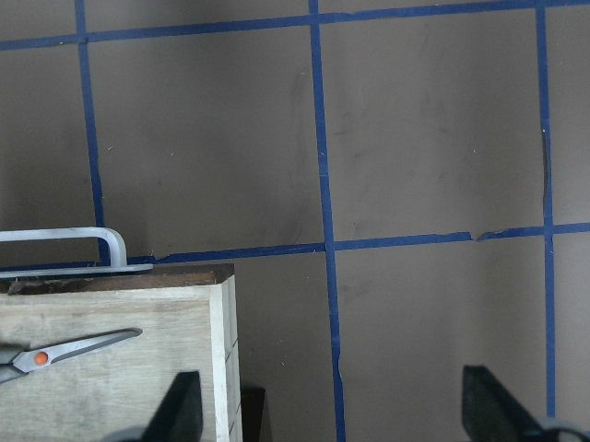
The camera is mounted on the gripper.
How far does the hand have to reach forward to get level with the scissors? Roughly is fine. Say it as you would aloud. eighteen centimetres
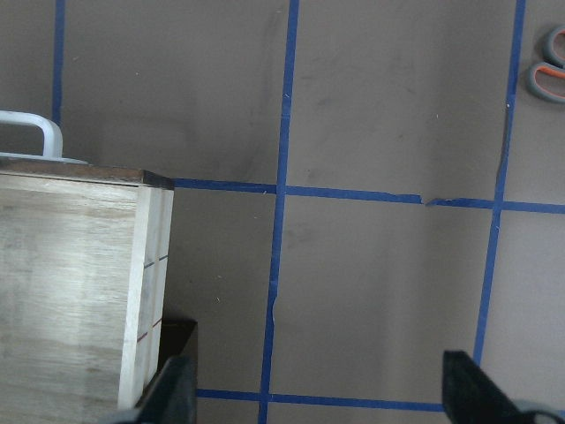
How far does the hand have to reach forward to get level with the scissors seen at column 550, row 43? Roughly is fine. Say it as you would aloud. twenty-nine centimetres
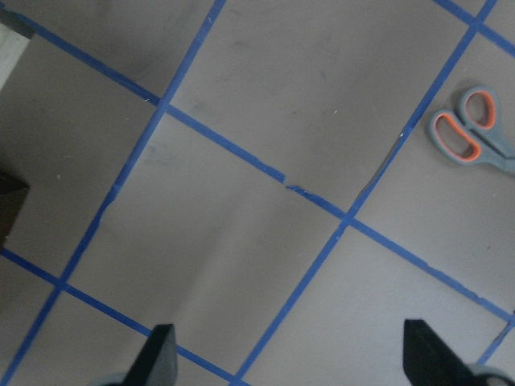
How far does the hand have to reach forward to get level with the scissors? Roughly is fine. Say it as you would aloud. twenty-five centimetres
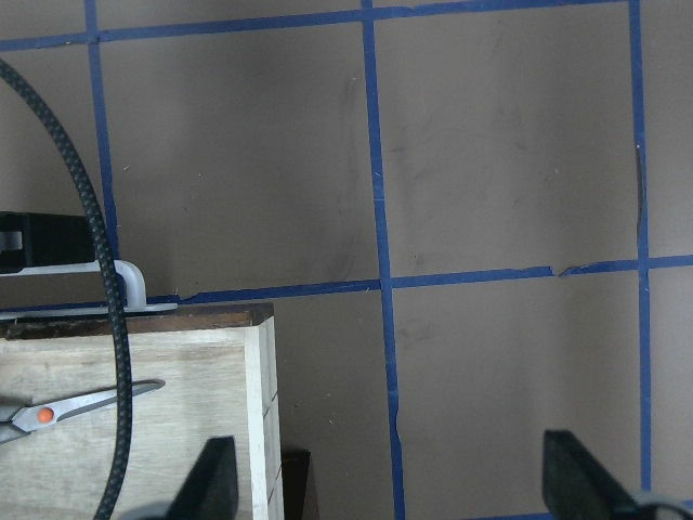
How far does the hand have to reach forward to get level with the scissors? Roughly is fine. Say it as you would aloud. eighteen centimetres
